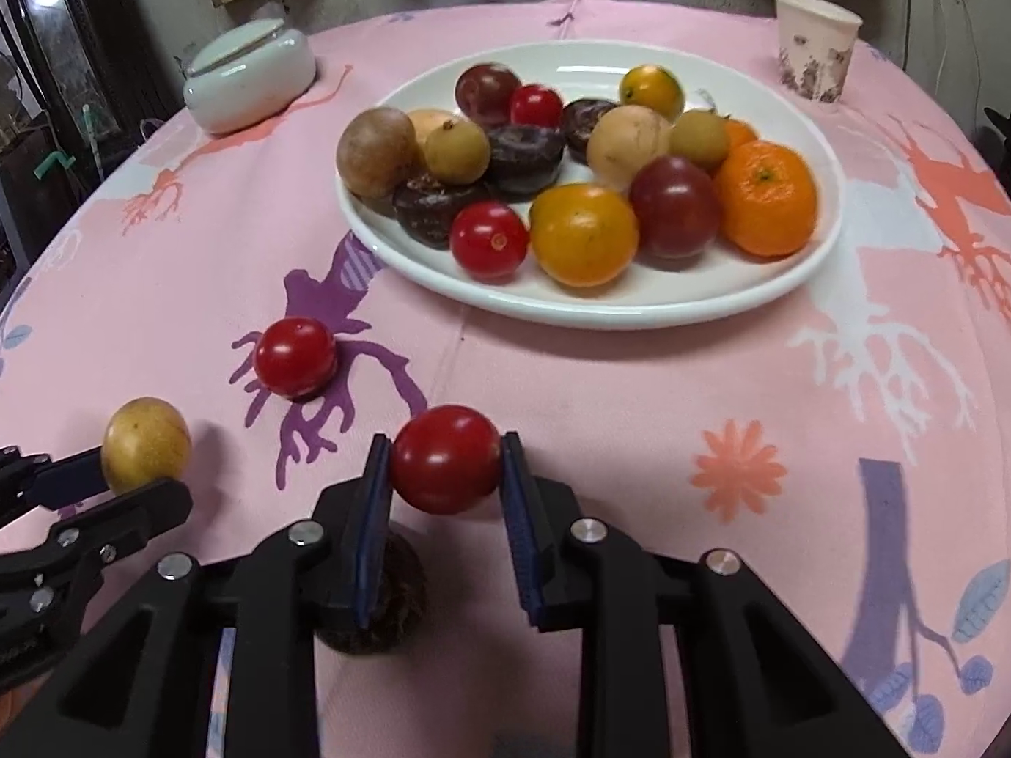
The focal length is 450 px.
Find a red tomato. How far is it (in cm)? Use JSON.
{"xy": [444, 460], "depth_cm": 10.6}
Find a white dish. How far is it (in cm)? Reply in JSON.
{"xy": [711, 285], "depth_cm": 15.0}
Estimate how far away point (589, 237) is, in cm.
14.1
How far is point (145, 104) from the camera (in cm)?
103.3
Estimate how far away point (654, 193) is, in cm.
14.4
